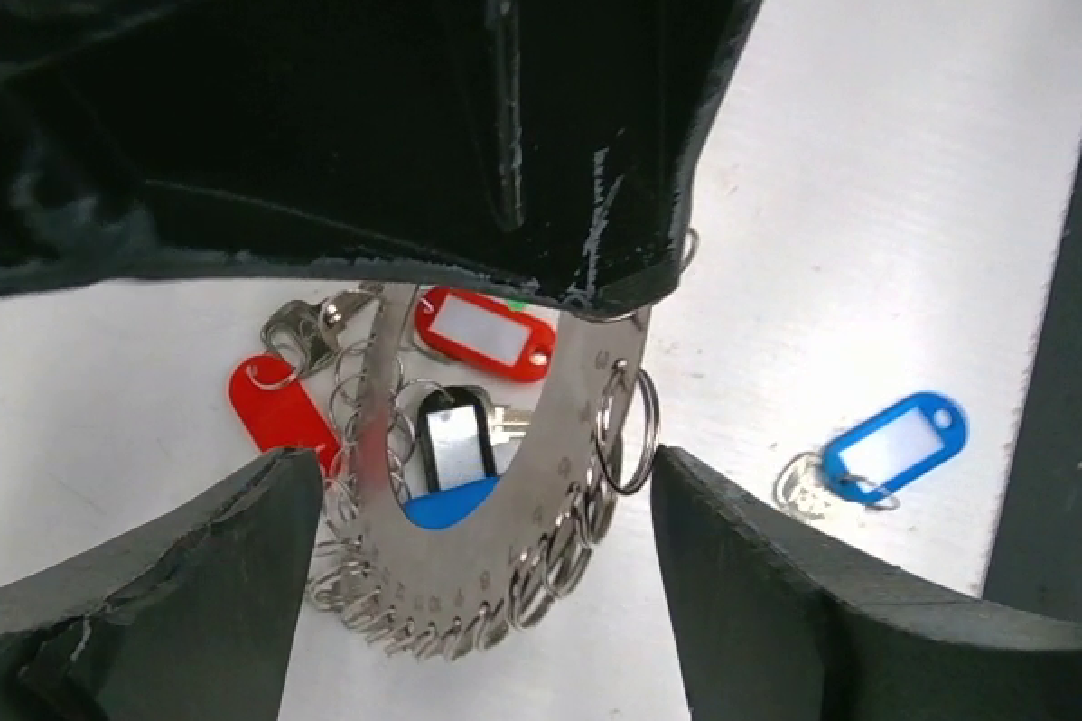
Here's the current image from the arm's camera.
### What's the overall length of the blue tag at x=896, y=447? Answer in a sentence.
A ruler laid along the blue tag at x=896, y=447 would read about 0.048m.

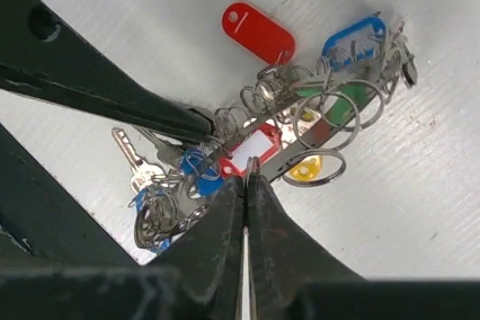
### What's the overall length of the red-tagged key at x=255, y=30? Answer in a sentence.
A ruler laid along the red-tagged key at x=255, y=30 would read about 0.048m.

